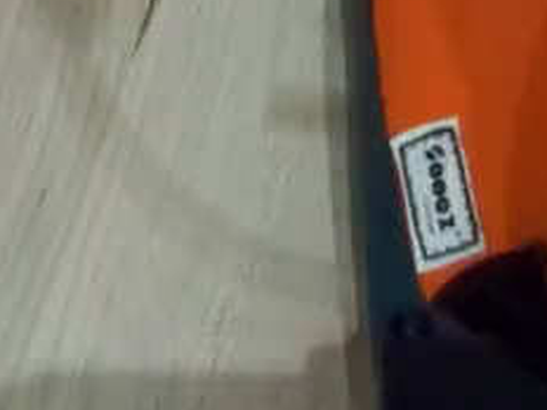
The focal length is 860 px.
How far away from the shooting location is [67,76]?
0.905 feet

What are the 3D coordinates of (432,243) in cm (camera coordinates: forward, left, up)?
(20.6, -3.9, -0.9)

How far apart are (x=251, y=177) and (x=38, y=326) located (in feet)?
0.246

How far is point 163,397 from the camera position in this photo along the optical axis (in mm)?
246

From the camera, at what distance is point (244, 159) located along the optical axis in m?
0.269

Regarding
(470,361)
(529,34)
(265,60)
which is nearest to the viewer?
(470,361)

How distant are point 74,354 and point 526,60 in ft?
0.484

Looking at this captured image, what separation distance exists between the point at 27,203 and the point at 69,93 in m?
0.037

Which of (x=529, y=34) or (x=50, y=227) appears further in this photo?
(x=50, y=227)

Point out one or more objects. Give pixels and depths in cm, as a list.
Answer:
- fabric [501,8]: 19.9 cm

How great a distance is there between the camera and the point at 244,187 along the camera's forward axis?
26.6cm

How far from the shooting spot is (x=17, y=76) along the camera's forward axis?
27.5cm

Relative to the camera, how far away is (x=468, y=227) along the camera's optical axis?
0.653 ft

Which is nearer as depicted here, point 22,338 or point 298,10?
point 22,338

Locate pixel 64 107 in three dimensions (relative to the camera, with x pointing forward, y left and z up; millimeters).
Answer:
(272, 63, 30)

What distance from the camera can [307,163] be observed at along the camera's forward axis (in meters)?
0.270

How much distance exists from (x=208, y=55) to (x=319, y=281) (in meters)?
0.082

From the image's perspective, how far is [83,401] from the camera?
0.245 metres
